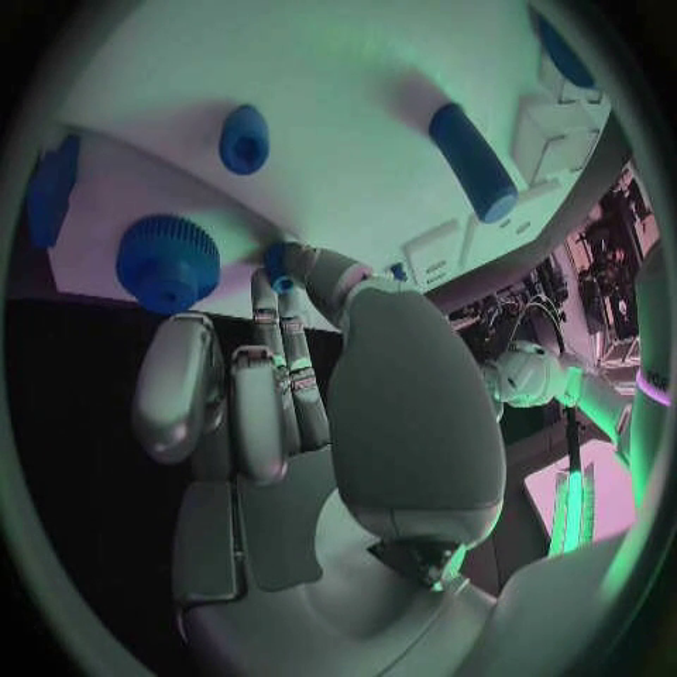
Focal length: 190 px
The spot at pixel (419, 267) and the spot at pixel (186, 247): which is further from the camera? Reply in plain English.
Given the spot at pixel (419, 267) and the spot at pixel (186, 247), the farther one from the lens is the spot at pixel (419, 267).
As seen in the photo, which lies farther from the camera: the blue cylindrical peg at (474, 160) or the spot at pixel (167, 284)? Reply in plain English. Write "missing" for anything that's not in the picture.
Of the blue cylindrical peg at (474, 160) and the spot at pixel (167, 284), the more distant from the viewpoint is the spot at pixel (167, 284).
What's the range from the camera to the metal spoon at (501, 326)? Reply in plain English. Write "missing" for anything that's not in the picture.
missing
